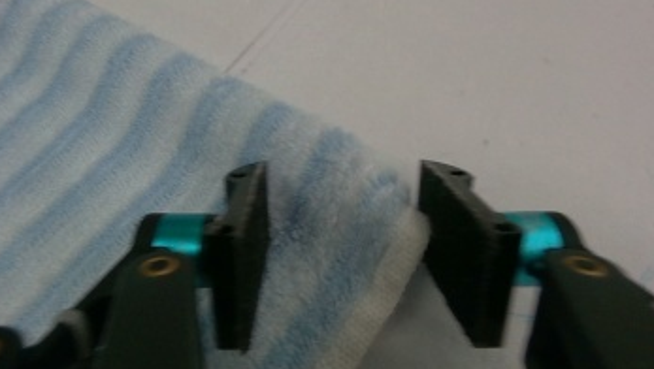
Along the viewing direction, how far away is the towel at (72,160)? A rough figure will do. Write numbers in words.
eleven centimetres
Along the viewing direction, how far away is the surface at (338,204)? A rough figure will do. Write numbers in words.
eight centimetres
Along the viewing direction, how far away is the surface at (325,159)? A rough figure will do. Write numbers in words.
nine centimetres
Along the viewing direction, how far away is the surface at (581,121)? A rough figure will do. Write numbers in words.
twelve centimetres
